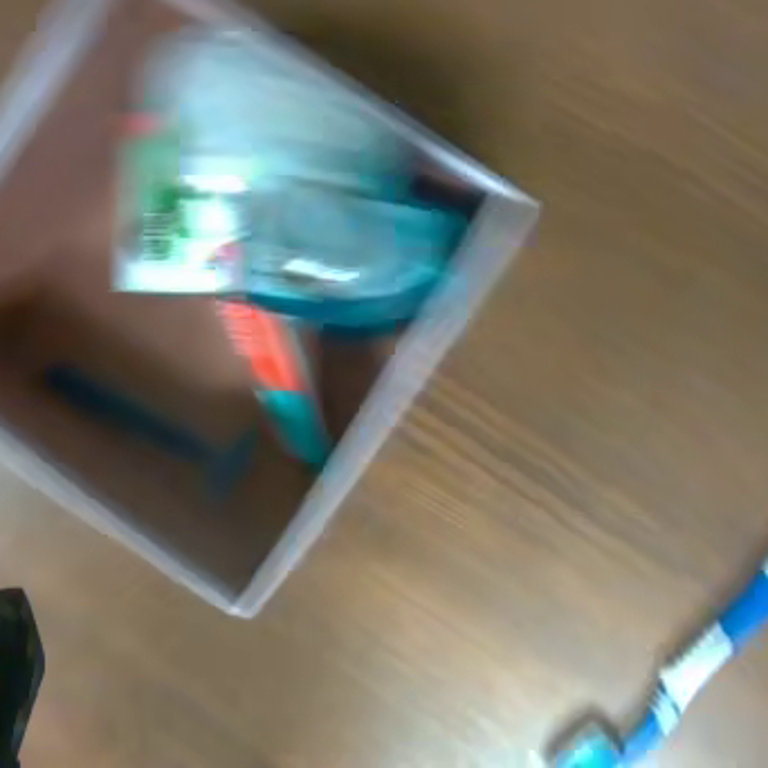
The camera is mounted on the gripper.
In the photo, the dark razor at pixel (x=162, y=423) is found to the left of the gripper.
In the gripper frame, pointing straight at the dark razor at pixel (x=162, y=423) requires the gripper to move down.
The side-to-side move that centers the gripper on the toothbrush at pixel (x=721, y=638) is 15.7cm to the right.
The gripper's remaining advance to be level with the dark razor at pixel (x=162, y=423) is 25.6cm.
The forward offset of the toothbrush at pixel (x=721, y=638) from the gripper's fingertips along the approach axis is 18.8cm.
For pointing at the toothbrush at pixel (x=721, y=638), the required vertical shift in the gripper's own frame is down.
